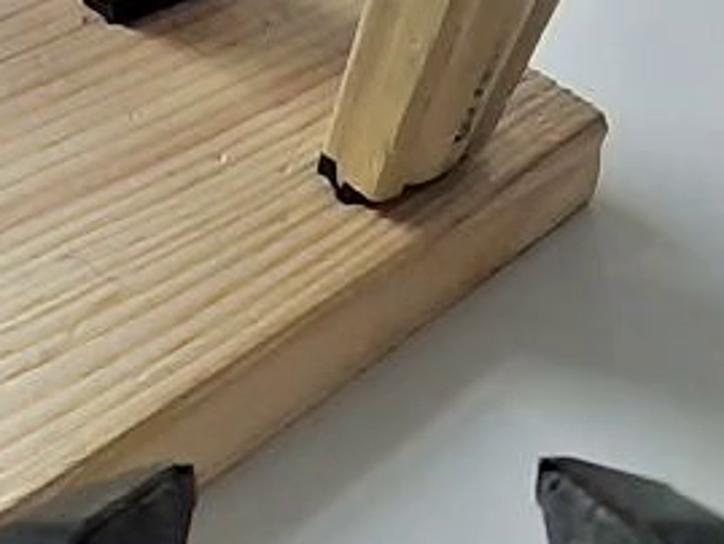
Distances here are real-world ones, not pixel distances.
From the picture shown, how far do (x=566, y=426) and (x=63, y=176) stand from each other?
0.11 meters

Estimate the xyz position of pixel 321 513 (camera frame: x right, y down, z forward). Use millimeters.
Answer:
(-8, 45, 148)

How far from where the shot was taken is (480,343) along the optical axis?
18.0 cm

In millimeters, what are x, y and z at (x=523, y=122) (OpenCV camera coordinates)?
(37, -33, 193)

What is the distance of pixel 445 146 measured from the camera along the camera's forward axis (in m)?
0.17

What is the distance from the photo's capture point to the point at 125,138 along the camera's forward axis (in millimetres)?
180

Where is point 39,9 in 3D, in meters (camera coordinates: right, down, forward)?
(-0.076, -0.060, 0.212)

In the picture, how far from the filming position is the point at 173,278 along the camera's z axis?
152 mm

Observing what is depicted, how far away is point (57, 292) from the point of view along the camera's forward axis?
14.9cm

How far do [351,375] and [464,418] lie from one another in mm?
25

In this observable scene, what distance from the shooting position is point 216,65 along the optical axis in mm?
200

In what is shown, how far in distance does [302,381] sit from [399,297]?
1.07 inches

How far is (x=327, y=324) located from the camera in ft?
0.51

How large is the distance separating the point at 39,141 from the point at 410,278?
0.08 m

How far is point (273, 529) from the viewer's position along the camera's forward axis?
0.15 meters

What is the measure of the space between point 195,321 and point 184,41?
0.282 ft

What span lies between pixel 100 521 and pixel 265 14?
0.16m

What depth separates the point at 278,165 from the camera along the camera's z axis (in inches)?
6.91
